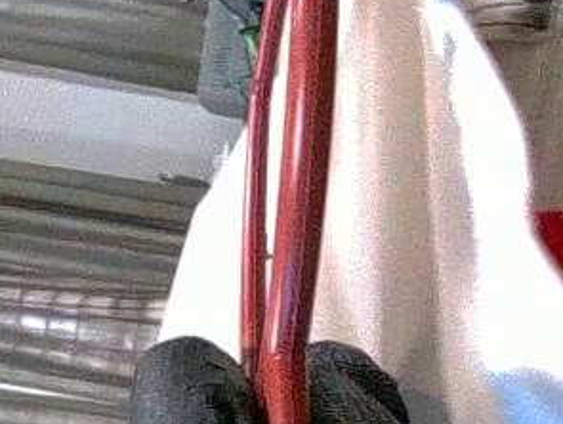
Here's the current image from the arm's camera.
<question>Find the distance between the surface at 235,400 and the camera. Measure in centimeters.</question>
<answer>It's 7.2 cm away.</answer>
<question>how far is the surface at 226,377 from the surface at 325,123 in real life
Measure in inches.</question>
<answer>About 1.0 in apart.</answer>
